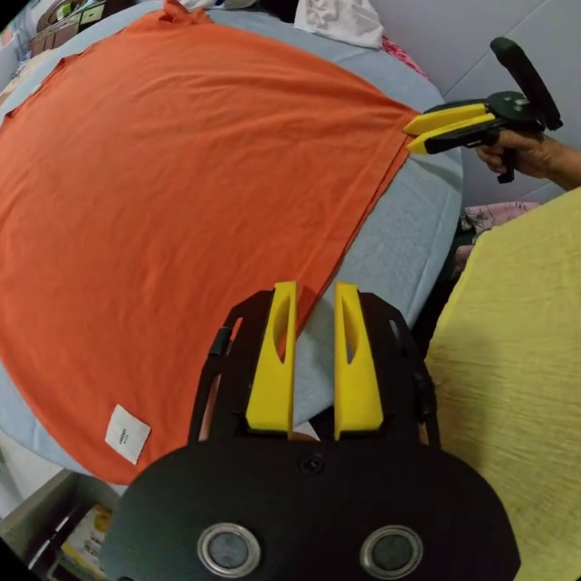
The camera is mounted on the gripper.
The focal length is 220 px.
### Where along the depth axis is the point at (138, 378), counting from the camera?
22.9 cm

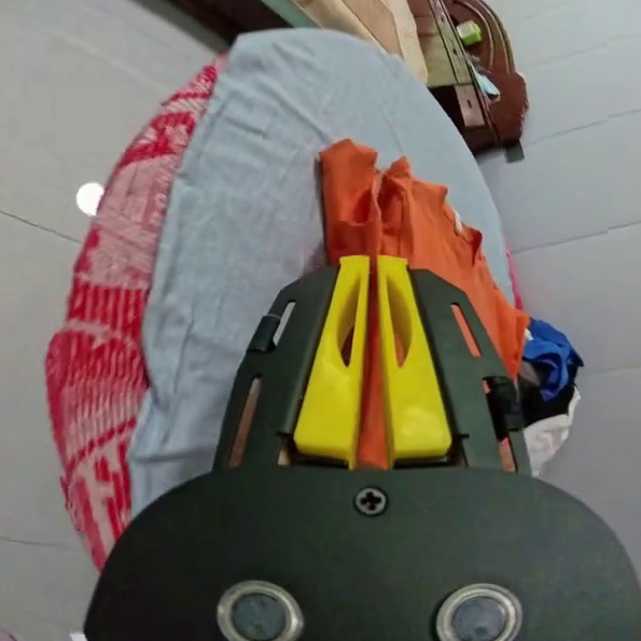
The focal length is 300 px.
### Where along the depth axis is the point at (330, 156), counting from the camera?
33.4 cm

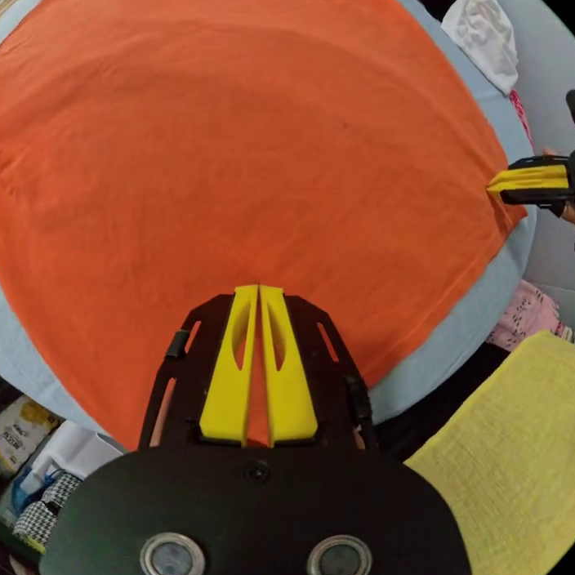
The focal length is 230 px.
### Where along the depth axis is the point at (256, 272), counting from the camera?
24.0 cm

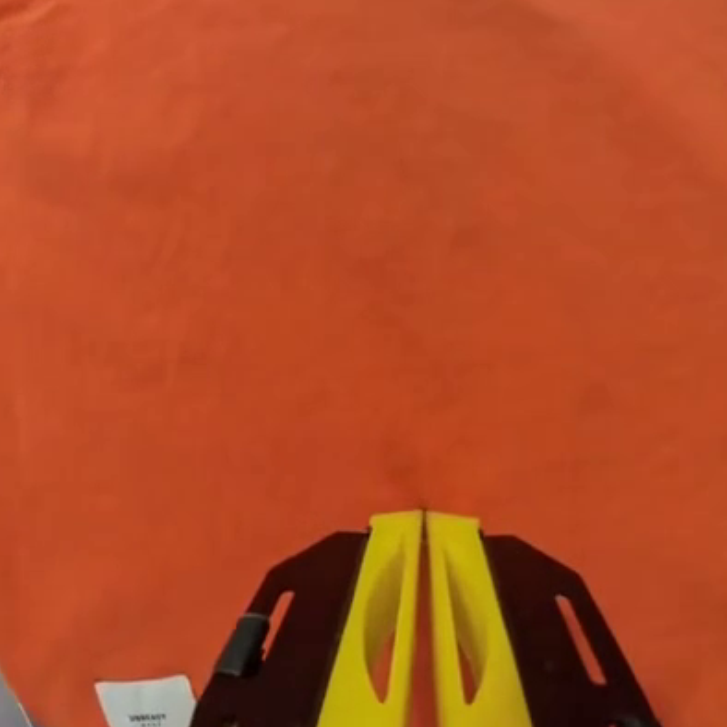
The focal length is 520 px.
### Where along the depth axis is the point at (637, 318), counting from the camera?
22.0 cm

